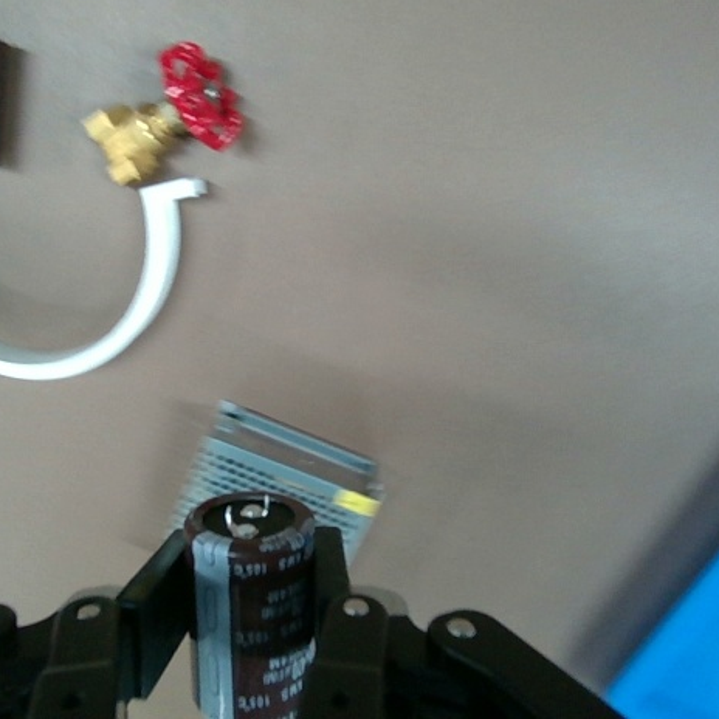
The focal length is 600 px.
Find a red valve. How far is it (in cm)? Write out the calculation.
Location: (196, 90)
Opposite edges: (172, 47), (231, 142)
Apparent span = sqrt((231 - 172)^2 + (142 - 47)^2) = 112 px
Real span ≈ 4.9 cm
Distance from the camera = focal length * real span / apparent span = 600 * 4.9 / 112 = 26.2 cm
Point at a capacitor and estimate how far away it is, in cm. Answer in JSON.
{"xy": [250, 540], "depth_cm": 12.8}
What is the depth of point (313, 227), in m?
0.324
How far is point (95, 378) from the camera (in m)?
0.359
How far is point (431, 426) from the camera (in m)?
0.354
